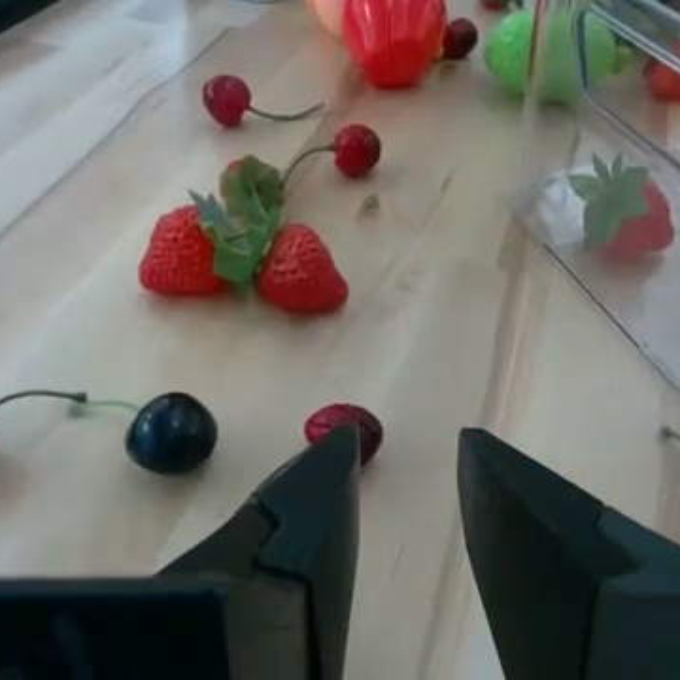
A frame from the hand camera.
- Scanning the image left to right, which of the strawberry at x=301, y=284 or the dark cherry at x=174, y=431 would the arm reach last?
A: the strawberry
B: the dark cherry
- A
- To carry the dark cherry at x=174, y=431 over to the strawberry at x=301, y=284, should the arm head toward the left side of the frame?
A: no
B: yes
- A
